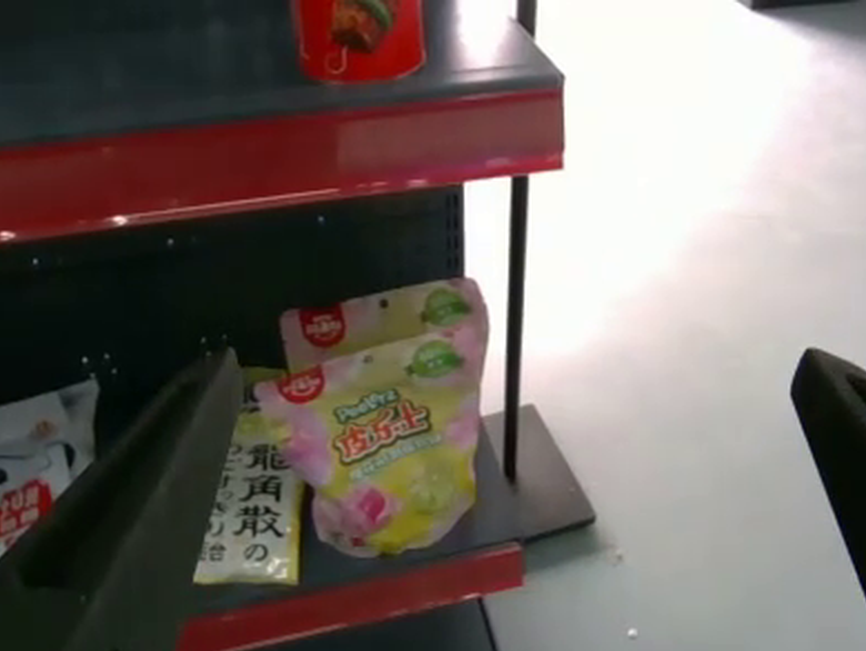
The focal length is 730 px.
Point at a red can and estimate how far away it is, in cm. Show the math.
Location: (358, 34)
Edge pixels: (298, 41), (423, 41)
Apparent size = 423 − 298 = 125 px
Actual size ≈ 6.0 cm
Depth = focal length × actual size / apparent size = 730 × 6.0 / 125 = 35.0 cm
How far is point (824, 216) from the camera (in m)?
1.91
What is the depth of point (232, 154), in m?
0.34
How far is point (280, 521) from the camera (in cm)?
66.6
